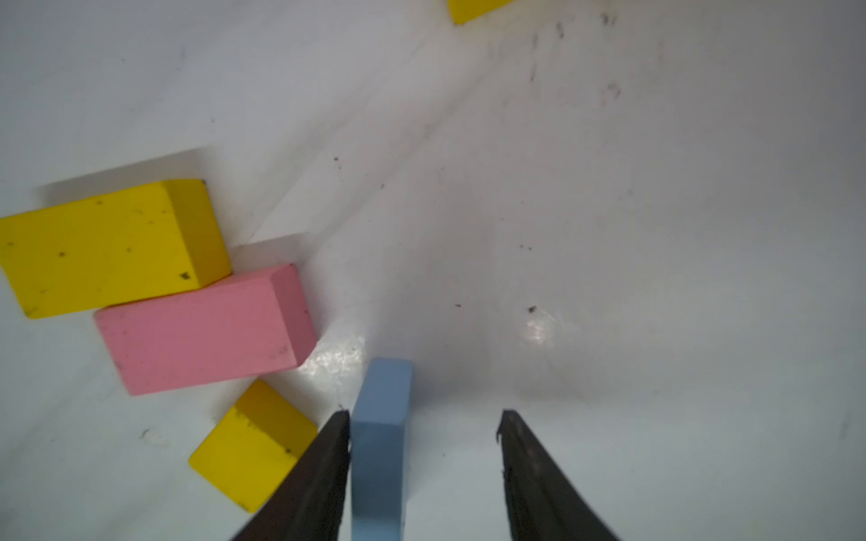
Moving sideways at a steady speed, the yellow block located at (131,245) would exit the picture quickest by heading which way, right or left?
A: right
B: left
B

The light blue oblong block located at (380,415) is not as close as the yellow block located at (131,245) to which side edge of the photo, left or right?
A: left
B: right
A

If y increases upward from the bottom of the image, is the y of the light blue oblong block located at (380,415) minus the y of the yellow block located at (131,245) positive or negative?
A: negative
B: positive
A

